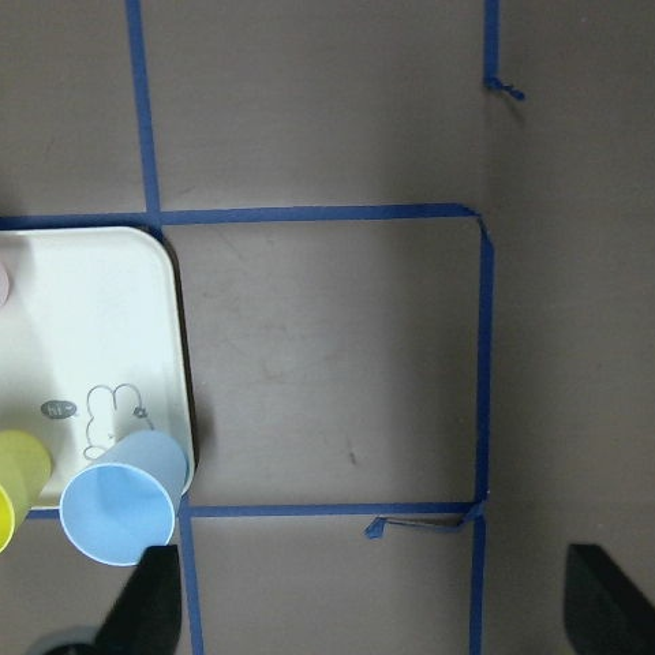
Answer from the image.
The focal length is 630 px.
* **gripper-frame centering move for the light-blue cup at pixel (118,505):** 0.17 m left; 0.11 m down.
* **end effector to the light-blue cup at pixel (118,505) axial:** 0.30 m.
